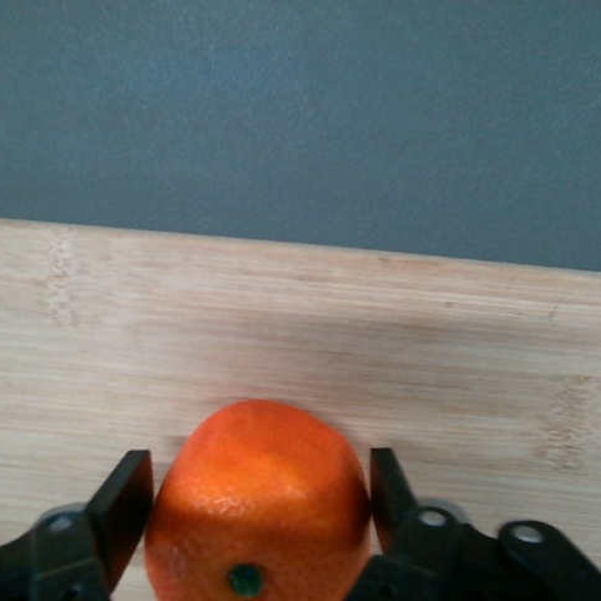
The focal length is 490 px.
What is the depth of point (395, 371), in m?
0.170
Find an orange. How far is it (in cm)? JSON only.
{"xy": [257, 500], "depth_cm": 12.7}
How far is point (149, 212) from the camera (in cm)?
17.6
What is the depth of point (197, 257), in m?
0.165
